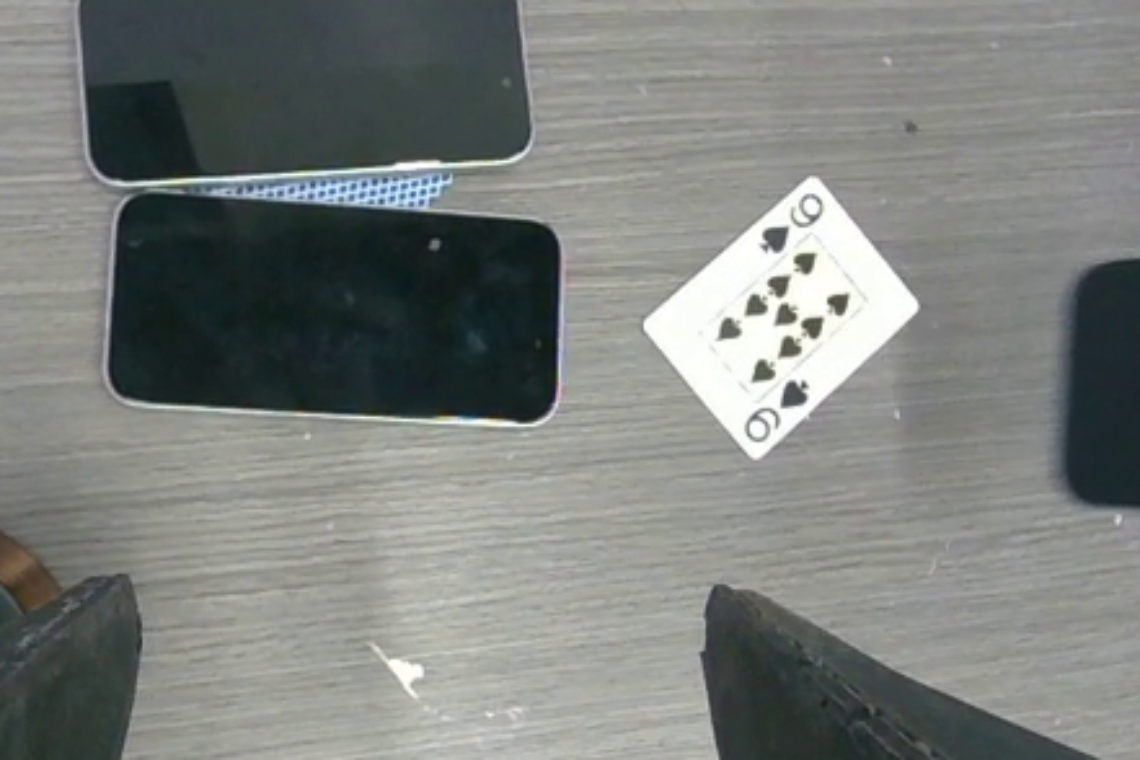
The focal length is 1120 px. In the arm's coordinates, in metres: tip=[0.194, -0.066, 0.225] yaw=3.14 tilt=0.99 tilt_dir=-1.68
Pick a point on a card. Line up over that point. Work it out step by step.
Card: pixel (789, 308)
Where the gripper would land: (322, 592)
Error right in the picture ≈ 0.164 m
Error up in the picture ≈ 0.099 m
Picture right, in the arm's axes = (cos(yaw), sin(yaw)) = (cos(3.14), sin(3.14)) = (-1.000, 0.002)
Picture up, in the arm's axes = (-sin(yaw), cos(yaw)) = (-0.002, -1.000)
Move = error right × picture right + error up × picture up = 0.164 × (-1.000, 0.002) + 0.099 × (-0.002, -1.000) = (-0.164, -0.099) m
Goal = tip + move = (0.194, -0.066) + (-0.164, -0.099) = (0.030, -0.165) m
Length of the move = √((-0.164)² + (-0.099)²) = 0.192 m
Lined up before moving (within 0.02 m)? 0.192 ≥ 0.02, so no
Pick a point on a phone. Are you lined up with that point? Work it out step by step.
Phone: pixel (280, 73)
Where the gripper would land: (322, 592)
Error right in the picture ≈ -0.015 m
Error up in the picture ≈ 0.170 m
Picture right, in the arm's axes = (cos(yaw), sin(yaw)) = (cos(3.14), sin(3.14)) = (-1.000, 0.002)
Picture up, in the arm's axes = (-sin(yaw), cos(yaw)) = (-0.002, -1.000)
Move = error right × picture right + error up × picture up = -0.015 × (-1.000, 0.002) + 0.170 × (-0.002, -1.000) = (0.015, -0.170) m
Goal = tip + move = (0.194, -0.066) + (0.015, -0.170) = (0.209, -0.236) m
Length of the move = √(0.015² + (-0.170)²) = 0.171 m
Lined up (within 0.02 m)? 0.171 ≥ 0.02, so no
